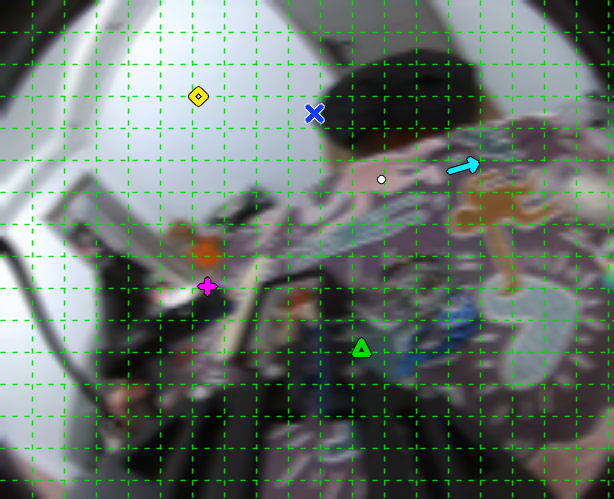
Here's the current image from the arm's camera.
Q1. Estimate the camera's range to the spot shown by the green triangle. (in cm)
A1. 22.9

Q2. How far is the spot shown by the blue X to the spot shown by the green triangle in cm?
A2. 161.1

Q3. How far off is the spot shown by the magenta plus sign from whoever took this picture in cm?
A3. 250.2

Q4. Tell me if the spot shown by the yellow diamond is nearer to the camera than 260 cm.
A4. yes

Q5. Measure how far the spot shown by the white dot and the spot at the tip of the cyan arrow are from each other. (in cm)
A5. 17.0

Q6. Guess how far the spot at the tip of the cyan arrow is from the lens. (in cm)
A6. 26.6

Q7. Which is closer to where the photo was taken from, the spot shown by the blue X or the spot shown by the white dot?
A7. spot shown by the white dot

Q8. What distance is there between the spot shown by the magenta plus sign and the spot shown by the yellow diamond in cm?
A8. 196.0

